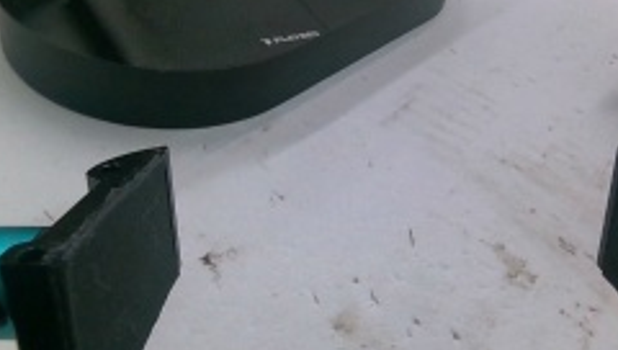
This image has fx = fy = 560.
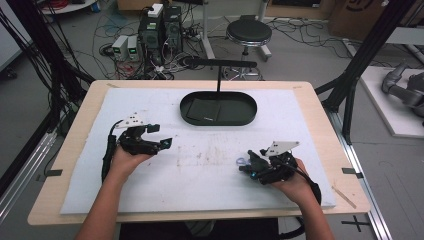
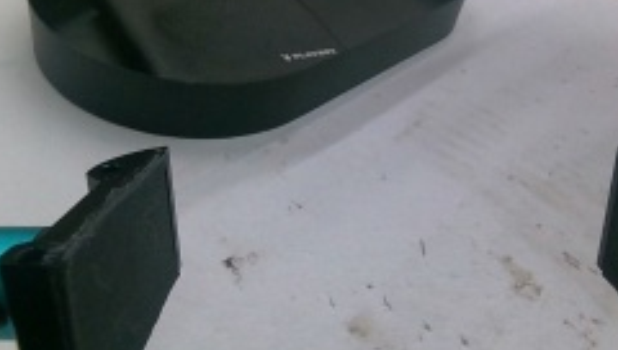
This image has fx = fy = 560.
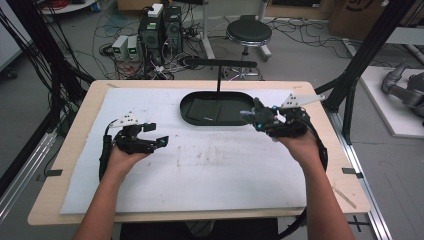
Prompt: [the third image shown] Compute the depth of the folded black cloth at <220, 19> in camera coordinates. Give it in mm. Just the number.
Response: 296

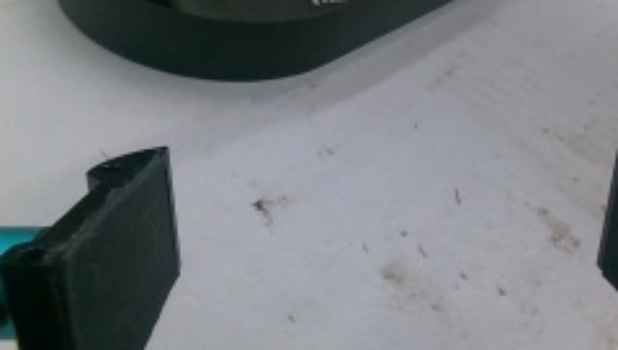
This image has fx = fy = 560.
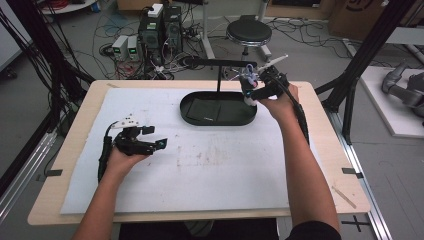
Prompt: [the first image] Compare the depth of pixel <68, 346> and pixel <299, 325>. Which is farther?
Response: pixel <299, 325>

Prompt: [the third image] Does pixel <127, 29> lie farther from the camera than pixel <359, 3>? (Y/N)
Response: N

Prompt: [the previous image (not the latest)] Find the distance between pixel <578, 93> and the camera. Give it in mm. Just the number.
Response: 290

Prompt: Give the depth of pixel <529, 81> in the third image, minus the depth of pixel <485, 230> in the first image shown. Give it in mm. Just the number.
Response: 122

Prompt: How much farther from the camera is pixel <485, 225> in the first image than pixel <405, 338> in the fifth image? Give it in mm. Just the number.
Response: 59

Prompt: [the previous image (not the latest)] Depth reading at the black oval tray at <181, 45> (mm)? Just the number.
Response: 227

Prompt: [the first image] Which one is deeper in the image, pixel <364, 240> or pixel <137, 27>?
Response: pixel <137, 27>

